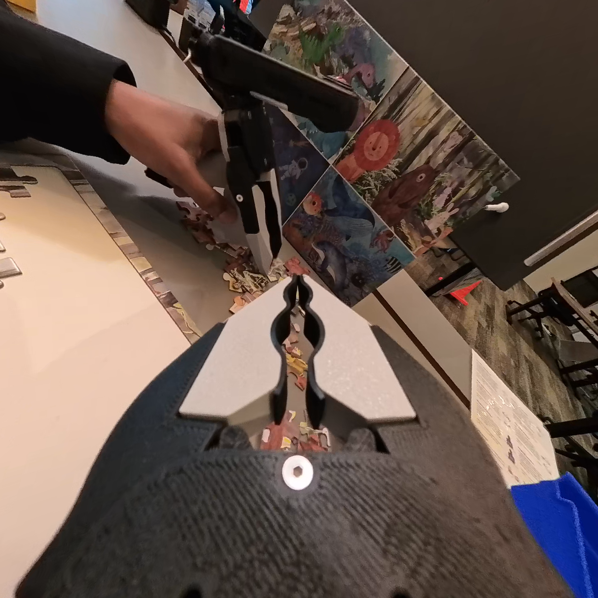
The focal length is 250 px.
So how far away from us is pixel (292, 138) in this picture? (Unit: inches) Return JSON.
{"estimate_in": 12.2}

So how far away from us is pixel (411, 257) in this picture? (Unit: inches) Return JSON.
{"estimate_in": 11.5}

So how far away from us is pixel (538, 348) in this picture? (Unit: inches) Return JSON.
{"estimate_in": 137.9}

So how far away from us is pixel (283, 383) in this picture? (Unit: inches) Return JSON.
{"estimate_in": 2.9}

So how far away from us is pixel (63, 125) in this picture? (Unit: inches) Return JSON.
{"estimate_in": 7.5}

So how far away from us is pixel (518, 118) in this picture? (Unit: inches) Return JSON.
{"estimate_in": 10.2}

